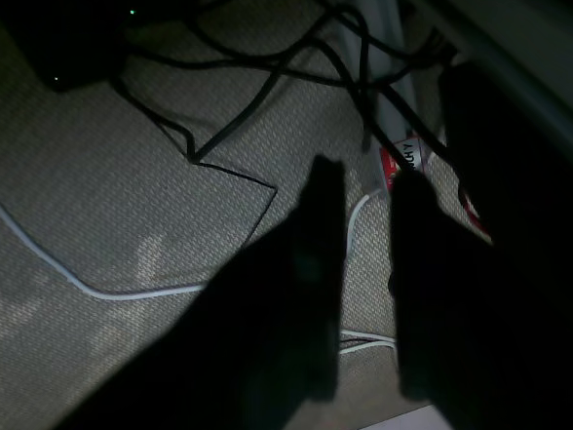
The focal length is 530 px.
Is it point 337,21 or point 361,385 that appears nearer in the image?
point 337,21

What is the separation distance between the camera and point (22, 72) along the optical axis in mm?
572

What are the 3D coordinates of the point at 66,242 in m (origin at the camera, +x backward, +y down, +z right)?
(-0.679, 0.034, -0.255)

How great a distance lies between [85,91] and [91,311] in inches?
11.80

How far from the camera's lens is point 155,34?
0.56 m

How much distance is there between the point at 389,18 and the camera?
53.1 centimetres

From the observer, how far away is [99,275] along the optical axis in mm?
709

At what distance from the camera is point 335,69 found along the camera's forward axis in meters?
0.59

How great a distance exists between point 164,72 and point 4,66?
0.14 meters

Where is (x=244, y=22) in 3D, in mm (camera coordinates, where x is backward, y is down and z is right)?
(-561, -193, -39)

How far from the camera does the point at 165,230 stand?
2.234 feet

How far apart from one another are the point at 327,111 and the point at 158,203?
22.7 cm

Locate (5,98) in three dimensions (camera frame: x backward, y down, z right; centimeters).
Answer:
(-58.4, -11.3, -27.3)

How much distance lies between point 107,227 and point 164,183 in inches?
3.55

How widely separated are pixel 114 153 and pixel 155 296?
210mm

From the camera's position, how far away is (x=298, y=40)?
573 millimetres

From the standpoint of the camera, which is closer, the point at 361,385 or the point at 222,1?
the point at 222,1

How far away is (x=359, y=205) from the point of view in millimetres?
692

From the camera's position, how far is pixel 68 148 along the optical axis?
0.62m

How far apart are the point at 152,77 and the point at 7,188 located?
20.7 centimetres
